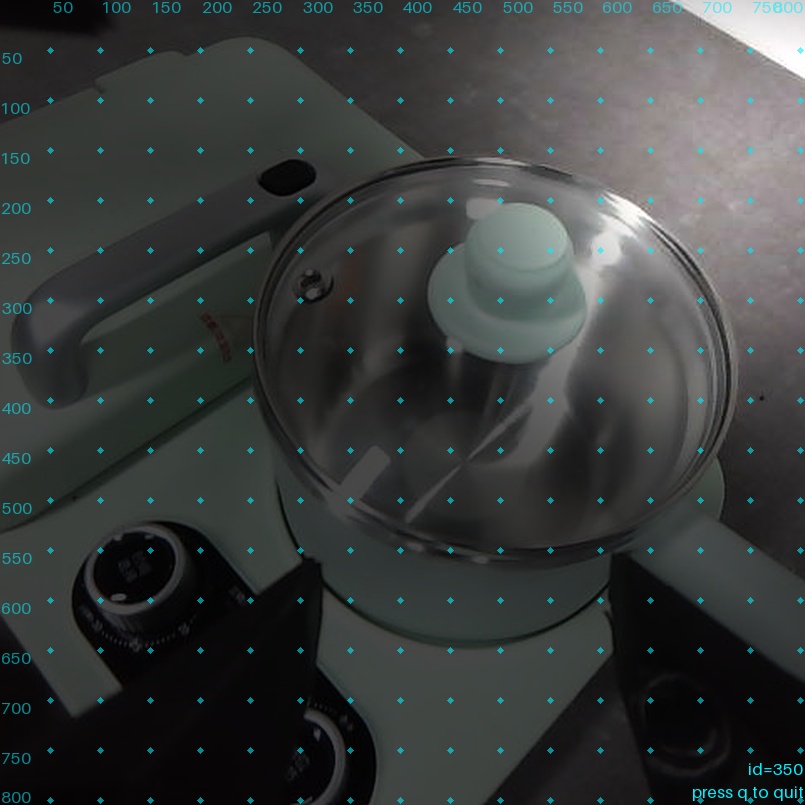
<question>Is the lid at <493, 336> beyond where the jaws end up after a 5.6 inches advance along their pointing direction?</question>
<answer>no</answer>
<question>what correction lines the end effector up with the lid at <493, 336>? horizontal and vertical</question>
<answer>right 0.3 inches, up 0.4 inches</answer>
